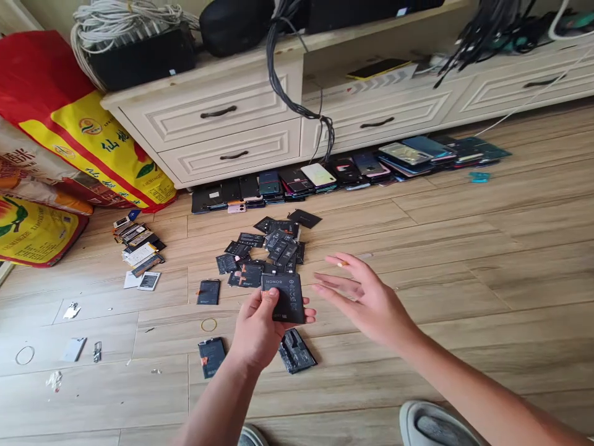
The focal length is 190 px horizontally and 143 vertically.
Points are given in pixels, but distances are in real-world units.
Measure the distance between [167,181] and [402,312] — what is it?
0.843 meters

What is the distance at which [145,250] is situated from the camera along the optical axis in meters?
0.591

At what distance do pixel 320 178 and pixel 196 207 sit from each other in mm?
504

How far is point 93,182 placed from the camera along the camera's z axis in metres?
0.586

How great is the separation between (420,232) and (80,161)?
1.093m

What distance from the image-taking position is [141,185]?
608 mm

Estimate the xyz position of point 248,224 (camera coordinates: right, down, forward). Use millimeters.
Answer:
(-177, 7, 698)

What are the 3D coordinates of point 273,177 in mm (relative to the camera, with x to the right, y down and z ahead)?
(-96, -240, 775)

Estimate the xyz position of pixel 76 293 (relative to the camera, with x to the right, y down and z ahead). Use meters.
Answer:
(-0.787, 0.346, 0.502)

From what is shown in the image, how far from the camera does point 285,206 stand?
753mm

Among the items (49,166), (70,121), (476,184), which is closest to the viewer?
(70,121)

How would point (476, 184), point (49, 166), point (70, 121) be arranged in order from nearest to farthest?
point (70, 121) < point (49, 166) < point (476, 184)

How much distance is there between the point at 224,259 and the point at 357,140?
2.414 ft

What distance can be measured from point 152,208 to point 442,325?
105.7 centimetres

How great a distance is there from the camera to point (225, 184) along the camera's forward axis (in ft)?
2.541

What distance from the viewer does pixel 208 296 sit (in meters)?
0.530

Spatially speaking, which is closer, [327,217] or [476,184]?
[327,217]

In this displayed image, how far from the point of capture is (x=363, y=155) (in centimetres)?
86.7

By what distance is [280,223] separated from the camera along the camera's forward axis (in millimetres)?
648

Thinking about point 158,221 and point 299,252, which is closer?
point 299,252

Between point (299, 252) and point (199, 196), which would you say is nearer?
point (299, 252)

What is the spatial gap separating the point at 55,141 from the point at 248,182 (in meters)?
0.614

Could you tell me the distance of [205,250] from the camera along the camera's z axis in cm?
61.3
